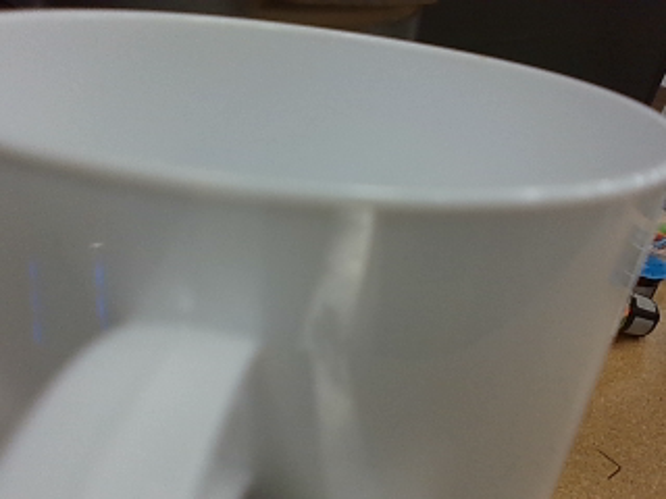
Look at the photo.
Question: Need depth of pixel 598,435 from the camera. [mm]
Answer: roughly 442 mm

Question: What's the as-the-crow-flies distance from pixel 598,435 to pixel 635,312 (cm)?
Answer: roughly 15.1 cm

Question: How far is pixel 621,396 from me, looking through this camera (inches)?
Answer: roughly 19.1 in

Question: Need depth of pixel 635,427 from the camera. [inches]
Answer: roughly 17.7 in

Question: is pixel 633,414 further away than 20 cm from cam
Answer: yes

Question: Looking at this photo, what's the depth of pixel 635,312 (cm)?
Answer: roughly 55.1 cm

